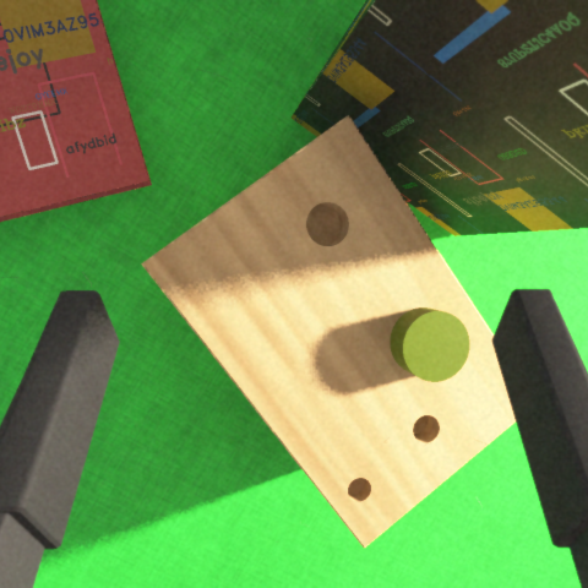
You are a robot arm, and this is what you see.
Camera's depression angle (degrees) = 79°
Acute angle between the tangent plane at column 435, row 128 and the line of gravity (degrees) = 0°
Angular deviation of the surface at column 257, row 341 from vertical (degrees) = 90°
